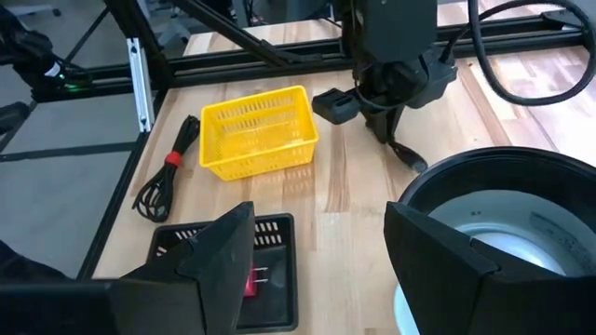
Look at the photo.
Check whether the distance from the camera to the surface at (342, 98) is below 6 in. no
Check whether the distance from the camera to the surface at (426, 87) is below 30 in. yes
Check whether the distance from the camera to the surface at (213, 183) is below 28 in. yes
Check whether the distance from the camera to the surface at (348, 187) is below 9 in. no
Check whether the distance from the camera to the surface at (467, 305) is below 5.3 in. yes
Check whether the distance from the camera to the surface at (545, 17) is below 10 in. no
